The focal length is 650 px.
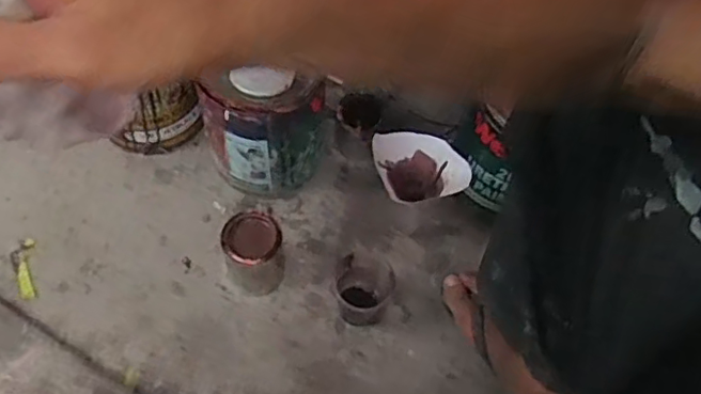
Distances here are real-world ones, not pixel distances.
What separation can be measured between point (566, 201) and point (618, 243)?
8.1 cm

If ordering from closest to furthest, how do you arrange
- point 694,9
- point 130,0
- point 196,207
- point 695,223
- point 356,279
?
point 130,0 → point 694,9 → point 695,223 → point 356,279 → point 196,207

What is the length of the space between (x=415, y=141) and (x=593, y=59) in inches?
19.24

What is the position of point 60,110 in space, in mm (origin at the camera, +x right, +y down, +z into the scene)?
(-127, -38, 292)

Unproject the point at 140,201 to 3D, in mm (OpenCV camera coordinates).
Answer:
(-298, 7, 935)

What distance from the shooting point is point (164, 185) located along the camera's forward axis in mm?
950

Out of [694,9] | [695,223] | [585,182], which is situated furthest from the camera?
[585,182]

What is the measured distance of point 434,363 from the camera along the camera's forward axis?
2.780 ft

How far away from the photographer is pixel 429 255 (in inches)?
37.23

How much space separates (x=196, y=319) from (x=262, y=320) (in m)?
0.086

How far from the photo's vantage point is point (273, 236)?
801mm

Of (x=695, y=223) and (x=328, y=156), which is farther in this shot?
(x=328, y=156)

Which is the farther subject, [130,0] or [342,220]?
[342,220]

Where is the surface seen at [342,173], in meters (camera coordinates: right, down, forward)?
(-0.012, -0.035, 0.971)

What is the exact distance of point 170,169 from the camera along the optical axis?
0.958 meters

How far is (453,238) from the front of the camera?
3.192 ft

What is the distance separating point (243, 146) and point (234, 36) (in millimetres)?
549

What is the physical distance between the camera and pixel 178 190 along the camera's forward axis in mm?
947

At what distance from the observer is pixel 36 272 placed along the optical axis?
2.864ft

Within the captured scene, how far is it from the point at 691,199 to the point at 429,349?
17.51 inches

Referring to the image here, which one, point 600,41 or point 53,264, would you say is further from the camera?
point 53,264

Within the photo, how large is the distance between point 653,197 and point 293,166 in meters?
0.491

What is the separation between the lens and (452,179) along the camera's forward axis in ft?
2.769
